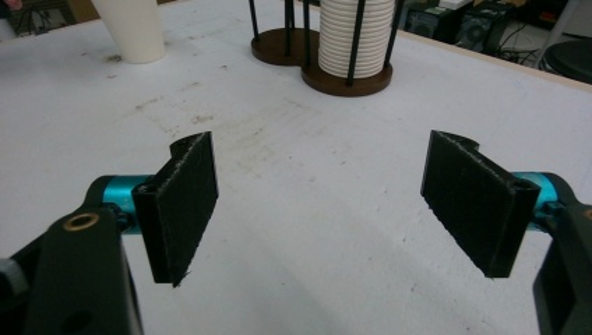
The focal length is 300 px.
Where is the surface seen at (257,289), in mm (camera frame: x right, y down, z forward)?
(-22, 71, 175)

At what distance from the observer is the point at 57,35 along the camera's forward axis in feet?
1.544

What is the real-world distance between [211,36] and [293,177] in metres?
0.328

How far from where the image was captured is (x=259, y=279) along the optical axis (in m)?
0.179

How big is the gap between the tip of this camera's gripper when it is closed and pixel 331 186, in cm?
12.2

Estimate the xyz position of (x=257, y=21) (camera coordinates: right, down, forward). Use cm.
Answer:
(-6.4, -24.4, 50.7)

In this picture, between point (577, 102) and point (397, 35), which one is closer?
point (577, 102)

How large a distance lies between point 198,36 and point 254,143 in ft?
0.925

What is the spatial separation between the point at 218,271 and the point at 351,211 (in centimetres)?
9.7

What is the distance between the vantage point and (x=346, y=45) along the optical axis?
0.312 meters

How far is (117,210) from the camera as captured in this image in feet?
0.259

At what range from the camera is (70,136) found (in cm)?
28.4

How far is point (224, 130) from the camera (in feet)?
0.940

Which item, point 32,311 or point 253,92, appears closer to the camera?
point 32,311

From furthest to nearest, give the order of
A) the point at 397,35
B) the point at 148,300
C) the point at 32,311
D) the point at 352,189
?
the point at 397,35
the point at 352,189
the point at 148,300
the point at 32,311

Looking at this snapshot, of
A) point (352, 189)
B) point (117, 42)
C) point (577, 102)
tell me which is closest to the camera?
point (352, 189)

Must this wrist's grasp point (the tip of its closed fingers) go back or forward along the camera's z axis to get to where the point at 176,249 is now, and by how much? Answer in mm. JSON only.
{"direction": "back", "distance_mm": 33}

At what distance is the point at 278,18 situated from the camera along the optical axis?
0.518m

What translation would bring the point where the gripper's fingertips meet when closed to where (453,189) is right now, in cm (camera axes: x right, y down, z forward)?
(4.0, 0.0, -1.9)

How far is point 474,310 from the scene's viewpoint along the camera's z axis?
0.165m

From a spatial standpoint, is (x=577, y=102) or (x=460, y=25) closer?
(x=577, y=102)

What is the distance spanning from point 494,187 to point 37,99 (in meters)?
0.429

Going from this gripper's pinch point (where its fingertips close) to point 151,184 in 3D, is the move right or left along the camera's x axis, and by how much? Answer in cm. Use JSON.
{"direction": "left", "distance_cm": 4.5}

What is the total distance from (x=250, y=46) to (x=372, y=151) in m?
0.264

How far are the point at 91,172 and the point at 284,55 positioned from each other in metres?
0.252

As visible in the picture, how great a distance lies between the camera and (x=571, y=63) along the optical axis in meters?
0.856

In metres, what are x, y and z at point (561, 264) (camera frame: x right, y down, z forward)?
(0.056, 0.020, 0.063)
